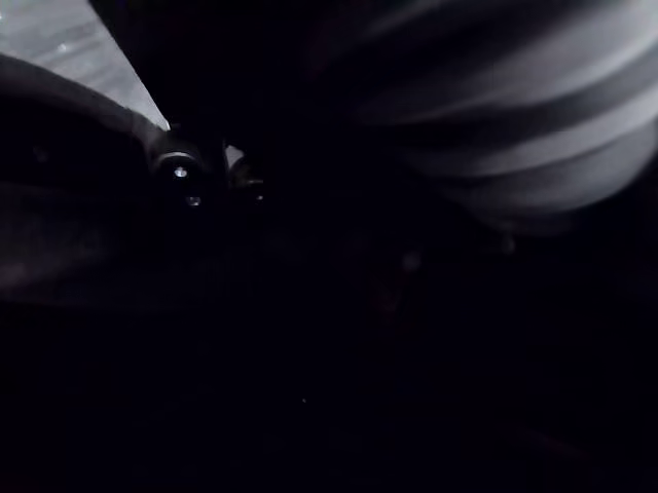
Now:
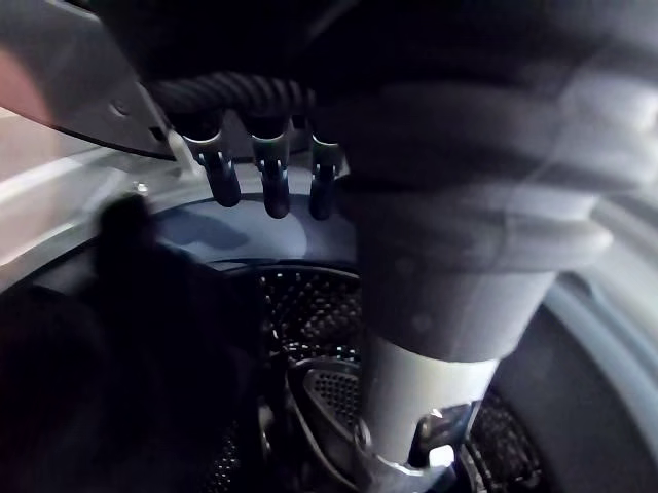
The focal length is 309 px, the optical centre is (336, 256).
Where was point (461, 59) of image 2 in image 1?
on the gripper
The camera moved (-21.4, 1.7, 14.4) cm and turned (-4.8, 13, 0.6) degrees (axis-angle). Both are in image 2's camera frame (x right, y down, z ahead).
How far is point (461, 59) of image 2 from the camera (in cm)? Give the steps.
Match in image 1: it moves with the camera, so can't triangulate
Estimated depth ≈ 4.5 cm
